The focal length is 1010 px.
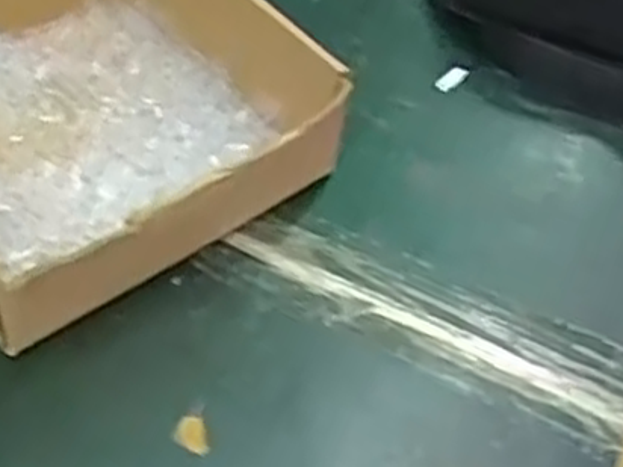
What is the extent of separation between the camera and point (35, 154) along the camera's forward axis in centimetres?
51.6

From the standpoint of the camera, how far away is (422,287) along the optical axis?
19.58 inches

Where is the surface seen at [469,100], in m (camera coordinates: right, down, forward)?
(0.092, -0.078, 0.598)

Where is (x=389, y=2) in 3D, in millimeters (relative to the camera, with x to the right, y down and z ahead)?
(49, -146, 641)

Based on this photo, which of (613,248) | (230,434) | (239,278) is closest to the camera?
(230,434)

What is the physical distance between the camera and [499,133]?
0.586 meters

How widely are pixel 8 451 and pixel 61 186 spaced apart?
0.446 feet

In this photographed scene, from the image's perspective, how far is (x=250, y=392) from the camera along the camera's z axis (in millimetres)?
450

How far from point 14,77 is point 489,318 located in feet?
0.915

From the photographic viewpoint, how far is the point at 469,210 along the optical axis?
548 mm

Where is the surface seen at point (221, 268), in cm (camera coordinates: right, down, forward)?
(-4.4, 1.7, 49.3)

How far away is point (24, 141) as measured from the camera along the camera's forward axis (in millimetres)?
521

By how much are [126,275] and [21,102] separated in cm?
15.1

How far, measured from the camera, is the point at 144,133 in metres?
0.518

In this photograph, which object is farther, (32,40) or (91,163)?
(32,40)

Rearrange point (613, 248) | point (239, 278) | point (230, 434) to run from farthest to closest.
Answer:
point (613, 248) → point (239, 278) → point (230, 434)

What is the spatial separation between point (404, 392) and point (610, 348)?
105 millimetres

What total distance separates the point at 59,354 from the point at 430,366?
17.1 centimetres

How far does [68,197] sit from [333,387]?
15.9cm

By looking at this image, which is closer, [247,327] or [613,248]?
[247,327]

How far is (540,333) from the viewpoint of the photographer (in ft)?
1.594

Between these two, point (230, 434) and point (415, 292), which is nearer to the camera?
point (230, 434)

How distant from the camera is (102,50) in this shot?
1.844ft
